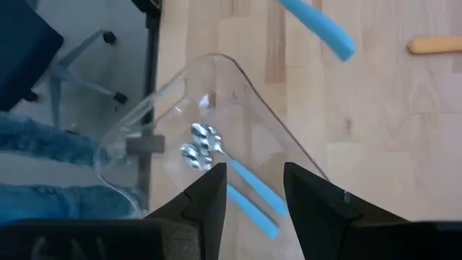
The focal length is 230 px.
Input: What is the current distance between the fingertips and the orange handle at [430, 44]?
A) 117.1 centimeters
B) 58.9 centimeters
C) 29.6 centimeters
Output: C)
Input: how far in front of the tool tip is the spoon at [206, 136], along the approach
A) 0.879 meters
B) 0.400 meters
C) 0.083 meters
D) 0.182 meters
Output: D)
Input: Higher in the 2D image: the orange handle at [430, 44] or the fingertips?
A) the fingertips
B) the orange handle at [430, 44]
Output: B)
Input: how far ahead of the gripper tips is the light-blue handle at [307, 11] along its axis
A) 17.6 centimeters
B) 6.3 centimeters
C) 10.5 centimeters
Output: C)
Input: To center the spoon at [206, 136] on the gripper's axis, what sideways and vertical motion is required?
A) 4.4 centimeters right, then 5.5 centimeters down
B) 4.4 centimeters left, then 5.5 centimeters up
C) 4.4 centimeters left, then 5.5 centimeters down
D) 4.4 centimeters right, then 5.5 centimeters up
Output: C)
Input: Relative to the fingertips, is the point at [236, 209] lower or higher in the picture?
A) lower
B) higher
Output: A)
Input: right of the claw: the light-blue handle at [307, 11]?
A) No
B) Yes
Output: B)
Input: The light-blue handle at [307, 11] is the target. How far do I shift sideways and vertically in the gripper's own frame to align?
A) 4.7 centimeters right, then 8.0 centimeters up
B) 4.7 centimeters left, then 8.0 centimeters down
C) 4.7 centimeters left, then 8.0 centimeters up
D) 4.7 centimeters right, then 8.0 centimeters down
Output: A)
